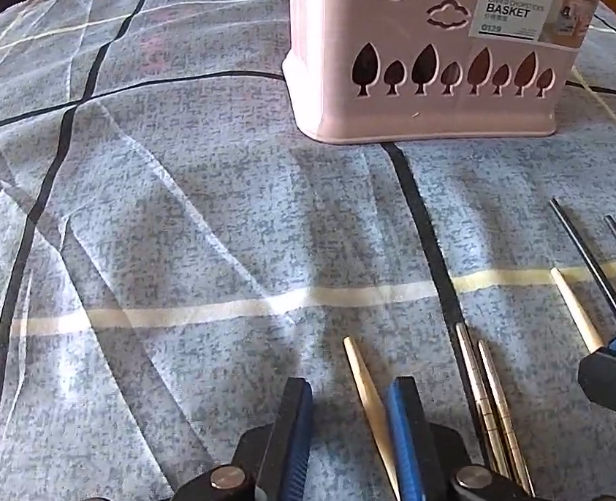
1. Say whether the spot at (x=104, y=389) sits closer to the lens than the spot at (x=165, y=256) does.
Yes.
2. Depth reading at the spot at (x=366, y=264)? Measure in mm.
157 millimeters.
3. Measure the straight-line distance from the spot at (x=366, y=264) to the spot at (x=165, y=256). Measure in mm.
72 millimeters.
